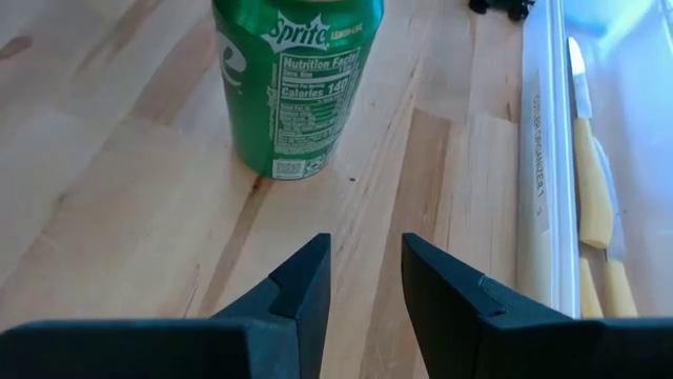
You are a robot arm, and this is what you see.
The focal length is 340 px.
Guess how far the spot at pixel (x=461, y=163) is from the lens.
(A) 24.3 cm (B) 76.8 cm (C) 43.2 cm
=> (A) 24.3 cm
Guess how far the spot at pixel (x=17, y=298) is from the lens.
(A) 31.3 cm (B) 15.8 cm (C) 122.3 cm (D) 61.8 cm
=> (B) 15.8 cm
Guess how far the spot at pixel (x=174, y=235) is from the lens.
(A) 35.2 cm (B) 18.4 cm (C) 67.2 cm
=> (B) 18.4 cm
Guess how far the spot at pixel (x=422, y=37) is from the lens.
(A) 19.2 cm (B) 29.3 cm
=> (B) 29.3 cm
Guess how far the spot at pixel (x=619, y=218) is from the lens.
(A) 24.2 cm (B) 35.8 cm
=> (A) 24.2 cm
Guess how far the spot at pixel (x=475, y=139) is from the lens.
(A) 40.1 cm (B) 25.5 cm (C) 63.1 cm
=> (B) 25.5 cm
